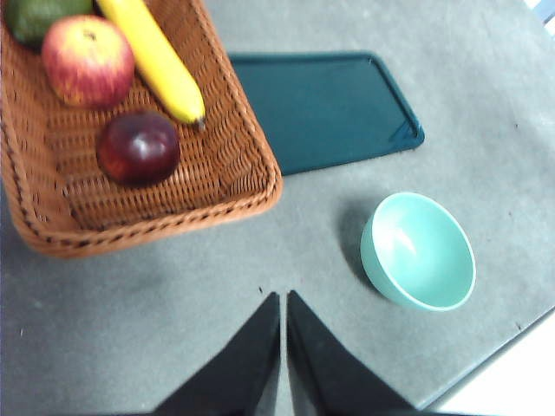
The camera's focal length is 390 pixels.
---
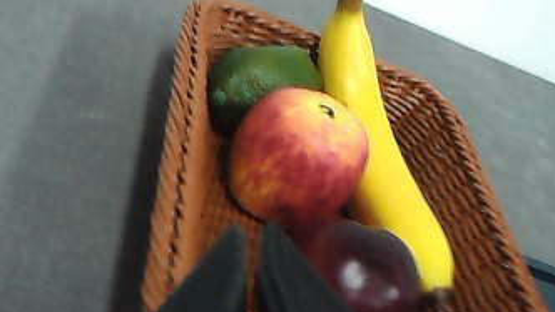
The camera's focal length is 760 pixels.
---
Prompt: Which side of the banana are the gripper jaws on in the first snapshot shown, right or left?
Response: right

